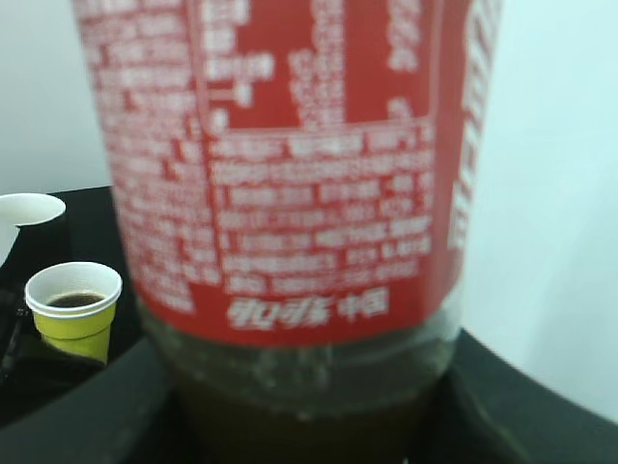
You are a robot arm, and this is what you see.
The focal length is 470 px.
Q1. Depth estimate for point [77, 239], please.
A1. Somewhere near 711mm.

